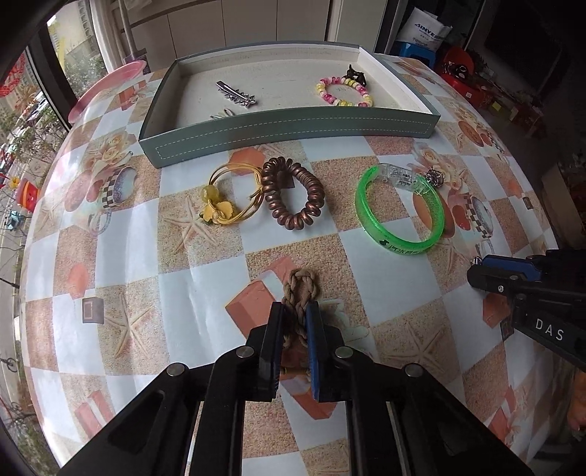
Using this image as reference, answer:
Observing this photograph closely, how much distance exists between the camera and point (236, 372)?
0.219 feet

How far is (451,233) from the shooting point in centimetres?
16.0

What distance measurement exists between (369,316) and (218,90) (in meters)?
0.284

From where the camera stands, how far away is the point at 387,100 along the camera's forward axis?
8.81 inches

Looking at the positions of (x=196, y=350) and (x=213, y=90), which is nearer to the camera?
(x=196, y=350)

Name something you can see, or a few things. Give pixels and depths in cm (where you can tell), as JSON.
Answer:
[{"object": "yellow flower hair tie", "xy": [230, 193]}, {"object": "brown braided rope bracelet", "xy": [300, 289]}, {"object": "pink-yellow bead bracelet", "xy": [344, 93]}, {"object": "silver hair clip", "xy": [236, 95], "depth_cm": 19.5}, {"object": "brown coil hair tie", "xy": [295, 193]}, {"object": "grey-green tray", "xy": [293, 128], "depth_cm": 16.9}]

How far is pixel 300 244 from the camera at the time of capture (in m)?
0.148

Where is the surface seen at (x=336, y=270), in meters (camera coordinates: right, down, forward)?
(0.026, 0.013, 0.143)

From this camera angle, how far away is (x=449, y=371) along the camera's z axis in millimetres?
119

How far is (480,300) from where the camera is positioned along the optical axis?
5.49 inches

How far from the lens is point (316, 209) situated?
134mm

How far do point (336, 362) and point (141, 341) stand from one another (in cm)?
12.5

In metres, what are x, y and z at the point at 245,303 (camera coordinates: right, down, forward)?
(-0.030, 0.032, 0.132)

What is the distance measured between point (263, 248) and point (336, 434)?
0.130 m

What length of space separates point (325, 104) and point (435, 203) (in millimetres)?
152

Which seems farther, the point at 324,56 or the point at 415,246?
the point at 324,56

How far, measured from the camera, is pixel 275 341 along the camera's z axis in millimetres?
86

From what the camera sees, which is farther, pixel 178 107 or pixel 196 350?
pixel 178 107
